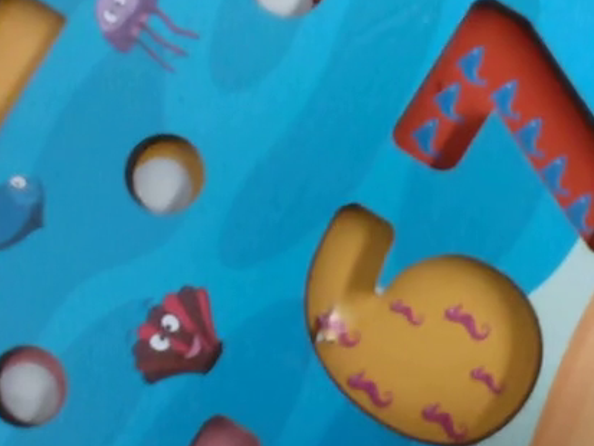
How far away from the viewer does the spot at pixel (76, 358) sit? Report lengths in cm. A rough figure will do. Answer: Around 14 cm
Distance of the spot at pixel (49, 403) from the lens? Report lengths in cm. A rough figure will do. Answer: Around 14 cm
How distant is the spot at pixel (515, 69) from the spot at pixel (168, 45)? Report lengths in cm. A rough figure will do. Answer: Around 5 cm
